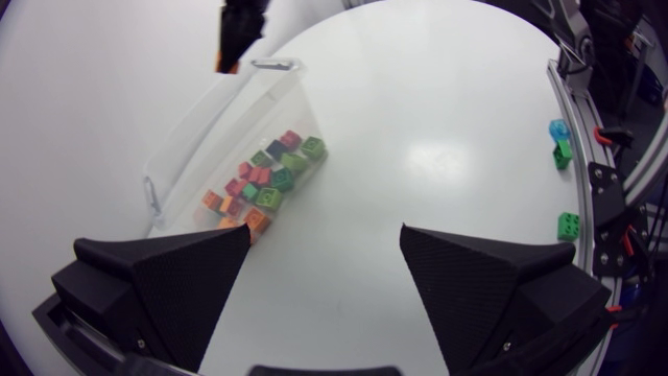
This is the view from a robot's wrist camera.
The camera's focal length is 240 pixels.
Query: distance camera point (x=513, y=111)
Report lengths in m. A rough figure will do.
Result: 0.31
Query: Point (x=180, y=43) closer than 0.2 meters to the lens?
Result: no
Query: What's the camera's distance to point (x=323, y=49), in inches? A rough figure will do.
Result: 26
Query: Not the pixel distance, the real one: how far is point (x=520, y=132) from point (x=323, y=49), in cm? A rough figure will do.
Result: 59
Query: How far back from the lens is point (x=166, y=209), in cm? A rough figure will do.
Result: 22
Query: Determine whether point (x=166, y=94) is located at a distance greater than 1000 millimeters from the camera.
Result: no
